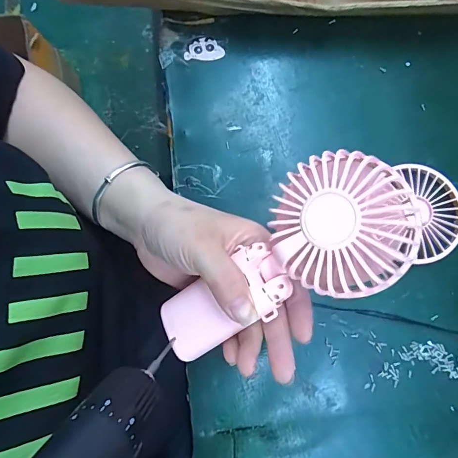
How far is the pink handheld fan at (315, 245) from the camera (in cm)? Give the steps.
Edge pixels: (160, 310), (420, 214)
Real size ≈ 17.1 cm
Size in the image = sqrt((420 - 160)^2 + (310 - 214)^2) = 277 px
Focal length ≈ 370 px
Distance from the camera = focal length * real size / size in the image = 370 * 17.1 / 277 = 22.8 cm
